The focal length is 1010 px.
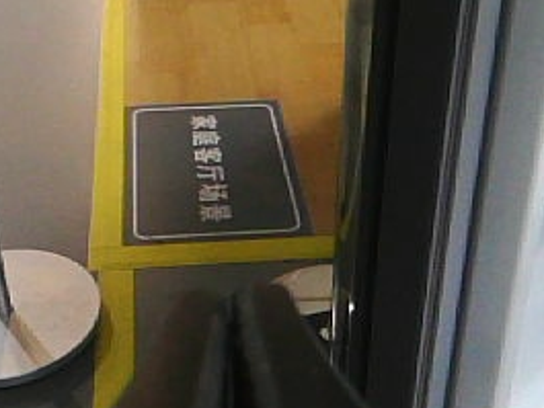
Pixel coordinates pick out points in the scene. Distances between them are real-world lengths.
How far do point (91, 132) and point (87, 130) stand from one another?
1.3cm

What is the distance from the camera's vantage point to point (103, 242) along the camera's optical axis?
5.451ft

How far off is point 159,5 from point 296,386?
2.407m

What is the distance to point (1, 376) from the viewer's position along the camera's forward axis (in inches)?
53.70

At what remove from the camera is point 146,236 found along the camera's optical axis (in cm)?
167.2

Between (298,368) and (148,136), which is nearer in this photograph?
(298,368)

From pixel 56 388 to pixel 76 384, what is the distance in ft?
0.091

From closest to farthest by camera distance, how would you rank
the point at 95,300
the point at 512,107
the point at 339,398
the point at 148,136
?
the point at 339,398, the point at 512,107, the point at 95,300, the point at 148,136

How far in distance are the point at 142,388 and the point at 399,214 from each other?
1.627 feet

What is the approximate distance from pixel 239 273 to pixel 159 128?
0.463 m

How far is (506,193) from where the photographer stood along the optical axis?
1.806 feet

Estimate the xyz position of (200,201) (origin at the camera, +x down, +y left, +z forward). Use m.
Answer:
(-0.003, 0.124, 1.758)

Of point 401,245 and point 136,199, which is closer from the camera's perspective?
point 401,245

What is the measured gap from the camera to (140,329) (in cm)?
149.4

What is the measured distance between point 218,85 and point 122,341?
77.5cm

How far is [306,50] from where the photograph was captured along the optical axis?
88.09 inches

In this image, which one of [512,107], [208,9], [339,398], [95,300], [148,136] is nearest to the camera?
[339,398]

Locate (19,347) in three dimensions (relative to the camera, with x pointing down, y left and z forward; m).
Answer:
(0.195, 0.346, 1.407)

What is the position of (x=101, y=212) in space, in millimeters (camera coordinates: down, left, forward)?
(14, 291, 1732)

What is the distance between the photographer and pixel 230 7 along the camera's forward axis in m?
2.424

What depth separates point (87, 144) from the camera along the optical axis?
1.907 metres

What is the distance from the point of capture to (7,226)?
1.701m

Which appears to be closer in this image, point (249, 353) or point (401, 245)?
point (249, 353)
